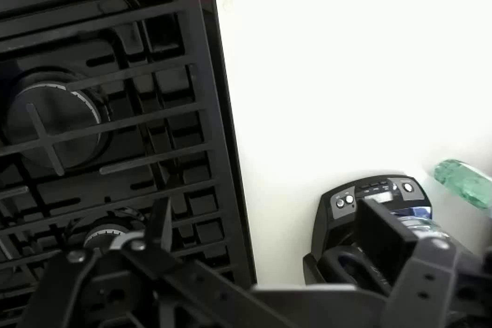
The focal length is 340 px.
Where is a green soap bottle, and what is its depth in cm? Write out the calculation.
Location: (466, 181)
Opposite edges: (462, 198), (480, 171)
Apparent size = sqrt((480 - 462)^2 + (198 - 171)^2) = 32 px
Physical size ≈ 4.1 cm
Depth = focal length * physical size / apparent size = 340 * 4.1 / 32 = 43.6 cm
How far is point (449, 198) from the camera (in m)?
0.536
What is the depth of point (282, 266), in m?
0.571
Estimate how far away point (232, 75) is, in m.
0.404
